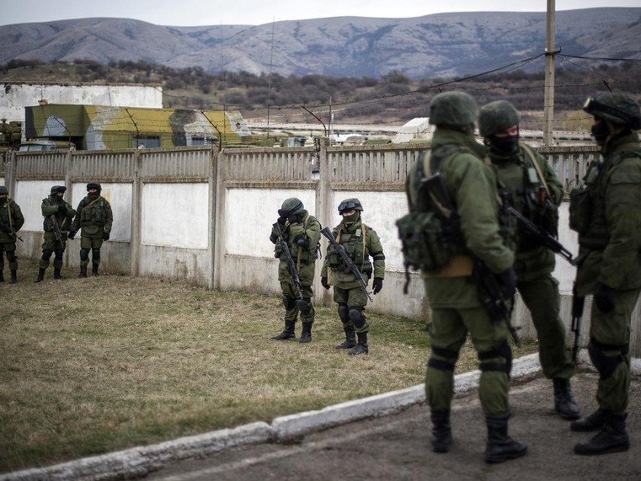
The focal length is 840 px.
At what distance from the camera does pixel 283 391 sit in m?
7.36

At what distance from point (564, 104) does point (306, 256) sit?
4510 cm

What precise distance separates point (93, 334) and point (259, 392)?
4098 millimetres

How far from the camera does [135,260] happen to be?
16.8 m

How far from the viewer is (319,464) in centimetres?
522

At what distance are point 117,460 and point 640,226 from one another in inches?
139

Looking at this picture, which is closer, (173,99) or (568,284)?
(568,284)

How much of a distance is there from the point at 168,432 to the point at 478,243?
8.02ft

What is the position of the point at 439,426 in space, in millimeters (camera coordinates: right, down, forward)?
(760, 1192, 5395)

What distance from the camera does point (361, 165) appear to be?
40.1 feet

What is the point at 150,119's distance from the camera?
25.6 m

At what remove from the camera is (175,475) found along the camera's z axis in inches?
200

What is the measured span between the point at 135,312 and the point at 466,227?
860 centimetres

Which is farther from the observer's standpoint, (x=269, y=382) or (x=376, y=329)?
(x=376, y=329)

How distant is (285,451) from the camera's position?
5.50 m

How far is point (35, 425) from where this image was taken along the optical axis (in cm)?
606

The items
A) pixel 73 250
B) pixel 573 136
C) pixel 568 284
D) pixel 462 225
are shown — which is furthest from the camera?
pixel 573 136

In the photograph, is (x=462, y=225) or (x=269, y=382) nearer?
(x=462, y=225)

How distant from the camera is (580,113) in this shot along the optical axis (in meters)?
45.4

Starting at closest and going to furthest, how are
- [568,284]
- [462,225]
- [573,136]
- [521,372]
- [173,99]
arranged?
[462,225] → [521,372] → [568,284] → [573,136] → [173,99]

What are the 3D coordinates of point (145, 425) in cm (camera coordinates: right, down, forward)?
(-122, 129, 591)

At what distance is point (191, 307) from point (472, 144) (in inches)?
336

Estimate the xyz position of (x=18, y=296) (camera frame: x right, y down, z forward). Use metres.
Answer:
(-5.14, 0.96, 14.51)
